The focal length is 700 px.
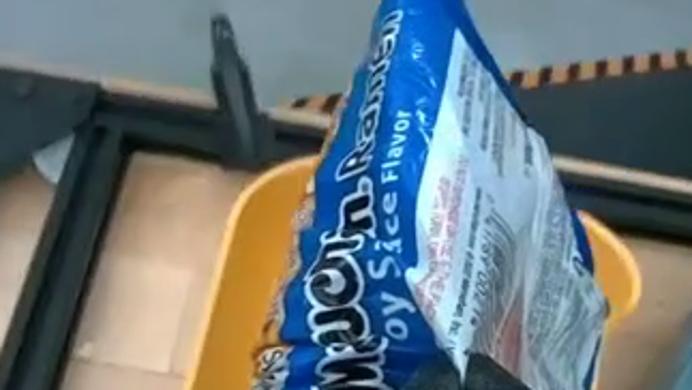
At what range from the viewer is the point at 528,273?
12.7cm

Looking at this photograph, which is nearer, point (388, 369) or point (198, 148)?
point (388, 369)

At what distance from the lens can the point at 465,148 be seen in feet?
0.388

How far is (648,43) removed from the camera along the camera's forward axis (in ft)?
4.808

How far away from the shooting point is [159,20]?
1.378m

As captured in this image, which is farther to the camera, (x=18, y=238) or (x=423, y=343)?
(x=18, y=238)

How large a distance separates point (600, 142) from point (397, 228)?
1.321m

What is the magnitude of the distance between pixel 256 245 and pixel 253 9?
1.233m

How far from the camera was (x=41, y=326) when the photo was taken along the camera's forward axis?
27.1cm

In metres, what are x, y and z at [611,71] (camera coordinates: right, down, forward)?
(0.544, -0.251, 1.414)

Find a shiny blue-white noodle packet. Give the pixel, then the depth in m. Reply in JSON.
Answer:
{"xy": [433, 232], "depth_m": 0.108}

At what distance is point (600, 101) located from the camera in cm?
137.2

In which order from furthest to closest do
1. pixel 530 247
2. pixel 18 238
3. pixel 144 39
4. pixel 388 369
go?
pixel 144 39
pixel 18 238
pixel 530 247
pixel 388 369

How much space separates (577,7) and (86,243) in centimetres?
140.8

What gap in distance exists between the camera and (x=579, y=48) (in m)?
1.444

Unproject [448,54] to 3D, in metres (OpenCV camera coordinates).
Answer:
(0.018, -0.024, 0.122)

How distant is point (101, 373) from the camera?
273 mm

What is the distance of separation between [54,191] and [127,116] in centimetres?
4.4
